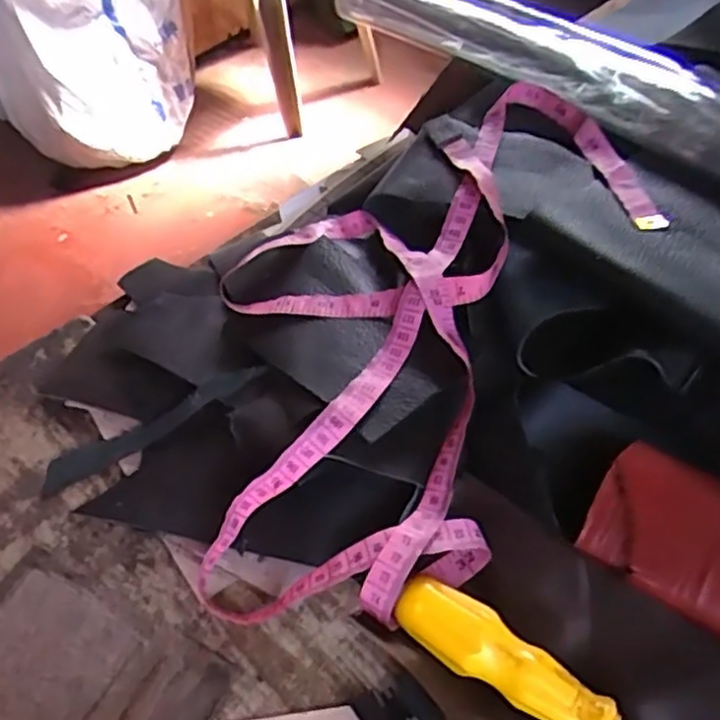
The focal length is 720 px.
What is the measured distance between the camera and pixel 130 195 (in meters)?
2.058

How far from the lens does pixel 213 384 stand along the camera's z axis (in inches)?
15.33

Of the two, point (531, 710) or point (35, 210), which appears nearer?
point (531, 710)

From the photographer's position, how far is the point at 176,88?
85.86 inches

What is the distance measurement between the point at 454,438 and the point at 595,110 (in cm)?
25.9

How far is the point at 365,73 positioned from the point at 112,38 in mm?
926

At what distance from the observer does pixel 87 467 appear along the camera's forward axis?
387 millimetres

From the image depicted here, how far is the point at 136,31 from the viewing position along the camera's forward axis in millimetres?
2148

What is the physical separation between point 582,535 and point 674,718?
7.7 centimetres

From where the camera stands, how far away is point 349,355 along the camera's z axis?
0.376 meters

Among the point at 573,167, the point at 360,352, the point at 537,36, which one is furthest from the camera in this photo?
the point at 537,36

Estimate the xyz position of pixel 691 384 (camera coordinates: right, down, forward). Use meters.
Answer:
(0.157, 0.011, 0.338)

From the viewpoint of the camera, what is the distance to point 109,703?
0.997 ft

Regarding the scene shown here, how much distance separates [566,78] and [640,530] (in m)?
0.326

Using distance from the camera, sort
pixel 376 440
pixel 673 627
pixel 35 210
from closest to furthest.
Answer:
pixel 673 627, pixel 376 440, pixel 35 210

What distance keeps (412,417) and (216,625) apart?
5.20 inches

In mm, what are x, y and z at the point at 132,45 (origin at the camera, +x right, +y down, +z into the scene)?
(-668, -923, 2103)

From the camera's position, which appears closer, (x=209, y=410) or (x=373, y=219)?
(x=209, y=410)

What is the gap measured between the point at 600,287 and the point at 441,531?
0.147 metres

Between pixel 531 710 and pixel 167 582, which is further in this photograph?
pixel 167 582

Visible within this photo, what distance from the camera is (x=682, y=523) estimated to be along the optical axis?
0.993ft

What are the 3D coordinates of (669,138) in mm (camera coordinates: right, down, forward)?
(193, -138, 446)

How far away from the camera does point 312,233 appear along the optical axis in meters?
0.450
